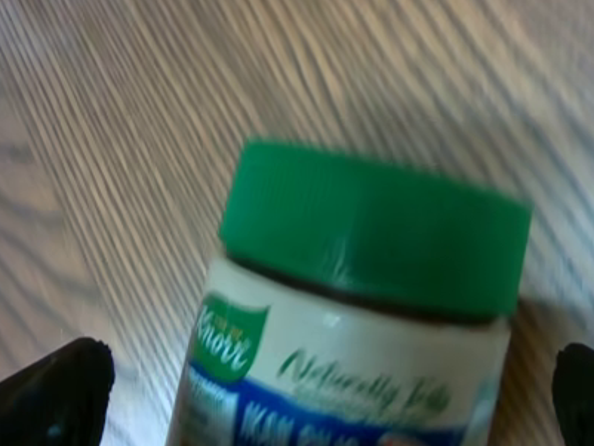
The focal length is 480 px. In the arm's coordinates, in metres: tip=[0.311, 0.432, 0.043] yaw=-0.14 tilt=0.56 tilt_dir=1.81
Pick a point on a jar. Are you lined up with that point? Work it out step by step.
Jar: pixel (368, 298)
Spot straight below the gripper: (340, 367)
Offset right in the image ≈ 0.008 m
Offset up in the image ≈ 0.015 m
Image right, in the arm's axes = (cos(yaw), sin(yaw)) = (cos(-0.14), sin(-0.14)) = (0.990, -0.140)
Image up, in the arm's axes = (-sin(yaw), cos(yaw)) = (0.140, 0.990)
Move = offset right * image right + offset up * image up = 0.008 * (0.990, -0.140) + 0.015 * (0.140, 0.990) = (0.010, 0.014) m
Goal = tip + move = (0.311, 0.432) + (0.010, 0.014) = (0.321, 0.446) m
Length of the move = sqrt(0.010^2 + 0.014^2) = 0.017 m
Lined up (within 0.02 m)? 0.017 < 0.02, so yes
